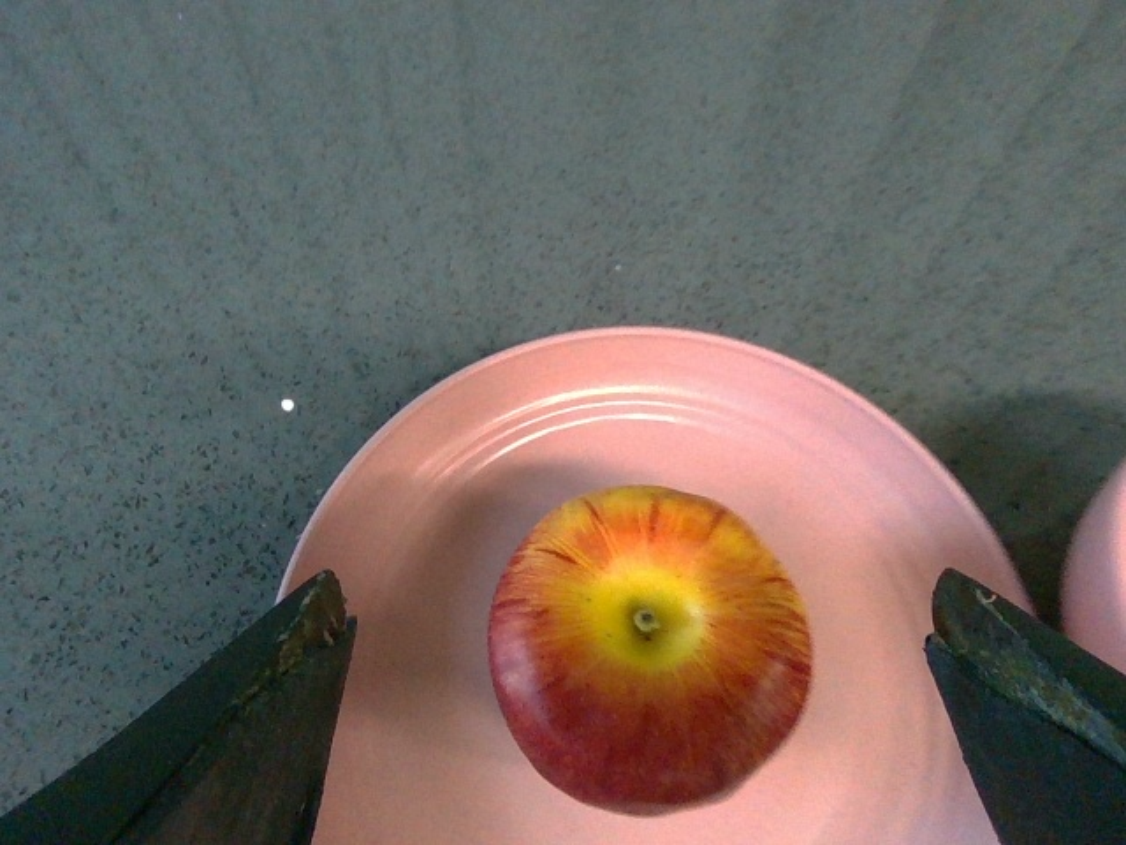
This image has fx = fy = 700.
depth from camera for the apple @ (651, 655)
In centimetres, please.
13.5 cm.

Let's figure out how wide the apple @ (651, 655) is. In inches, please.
2.6 in.

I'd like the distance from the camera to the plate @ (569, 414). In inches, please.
9.0 in.

